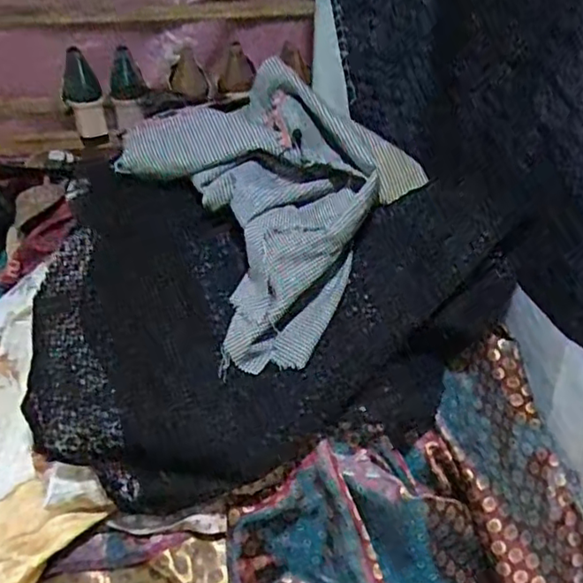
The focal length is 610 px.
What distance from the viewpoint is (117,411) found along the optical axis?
619 millimetres

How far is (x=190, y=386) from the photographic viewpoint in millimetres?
614

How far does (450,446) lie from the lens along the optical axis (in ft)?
2.231

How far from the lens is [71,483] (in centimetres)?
65.4

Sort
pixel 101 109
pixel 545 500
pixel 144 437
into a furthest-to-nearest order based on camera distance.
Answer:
pixel 101 109 → pixel 545 500 → pixel 144 437

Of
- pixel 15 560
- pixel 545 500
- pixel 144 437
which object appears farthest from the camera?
pixel 545 500

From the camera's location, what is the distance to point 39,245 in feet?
3.473

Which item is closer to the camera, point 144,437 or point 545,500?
point 144,437

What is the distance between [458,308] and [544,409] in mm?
283

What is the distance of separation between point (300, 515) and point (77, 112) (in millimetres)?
792

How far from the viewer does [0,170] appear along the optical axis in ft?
4.037

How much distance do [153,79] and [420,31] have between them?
0.700 m

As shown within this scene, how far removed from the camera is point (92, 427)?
0.616m

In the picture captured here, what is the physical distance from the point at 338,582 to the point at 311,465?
0.140m

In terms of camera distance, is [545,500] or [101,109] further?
[101,109]

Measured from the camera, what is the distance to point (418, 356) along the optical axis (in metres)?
0.654

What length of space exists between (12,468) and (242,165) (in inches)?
19.84

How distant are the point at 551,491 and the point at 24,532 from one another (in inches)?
25.83

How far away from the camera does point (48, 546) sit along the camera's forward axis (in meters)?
0.686

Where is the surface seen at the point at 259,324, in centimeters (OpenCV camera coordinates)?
(-3.1, 3.2, 59.0)

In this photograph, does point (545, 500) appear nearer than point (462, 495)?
No

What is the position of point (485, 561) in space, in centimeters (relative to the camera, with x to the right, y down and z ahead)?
(22.0, 30.6, 69.0)

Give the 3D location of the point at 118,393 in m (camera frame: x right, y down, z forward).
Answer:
(-0.178, 0.105, 0.626)
